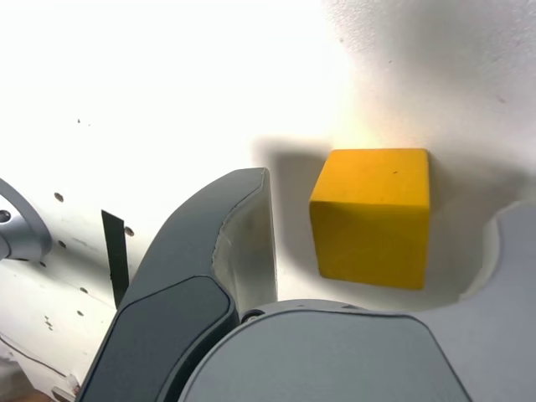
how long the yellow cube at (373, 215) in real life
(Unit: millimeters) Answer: 55
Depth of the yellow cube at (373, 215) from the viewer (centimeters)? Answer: 10.8
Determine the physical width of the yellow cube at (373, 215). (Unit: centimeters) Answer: 3.8
